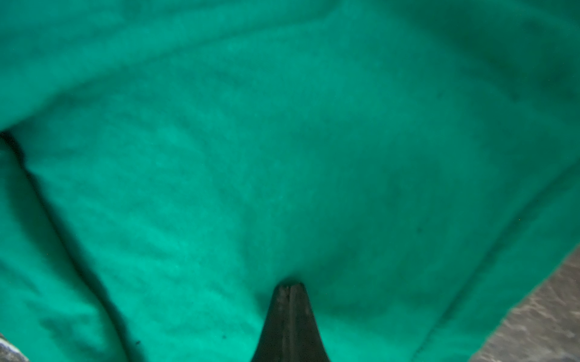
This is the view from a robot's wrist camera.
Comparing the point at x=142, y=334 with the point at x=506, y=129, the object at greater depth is the point at x=142, y=334.
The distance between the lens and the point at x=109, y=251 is 9.1cm.
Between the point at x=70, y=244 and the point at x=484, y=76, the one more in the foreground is the point at x=484, y=76.
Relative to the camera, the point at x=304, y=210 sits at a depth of 8.5cm.
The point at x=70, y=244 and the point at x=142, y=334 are 5.5cm apart.
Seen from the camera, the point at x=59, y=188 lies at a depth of 8.3cm.
